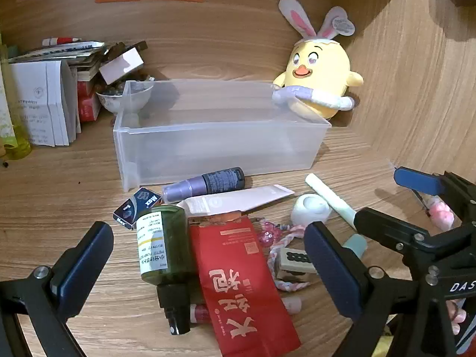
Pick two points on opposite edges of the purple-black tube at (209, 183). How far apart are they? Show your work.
True size ≈ 8.9 cm
Endpoints: (161, 193), (244, 177)
Size in pixels = √((244 − 161)² + (193 − 177)²) = 85 px
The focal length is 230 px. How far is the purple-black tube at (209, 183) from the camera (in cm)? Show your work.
Depth = focal length × true size / size in pixels = 230 × 8.9 / 85 = 24.1 cm
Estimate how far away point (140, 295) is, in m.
0.150
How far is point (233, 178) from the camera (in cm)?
24.2
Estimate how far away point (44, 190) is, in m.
0.226
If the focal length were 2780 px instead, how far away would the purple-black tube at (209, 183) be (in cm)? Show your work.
Depth = focal length × true size / size in pixels = 2780 × 8.9 / 85 = 291.1 cm
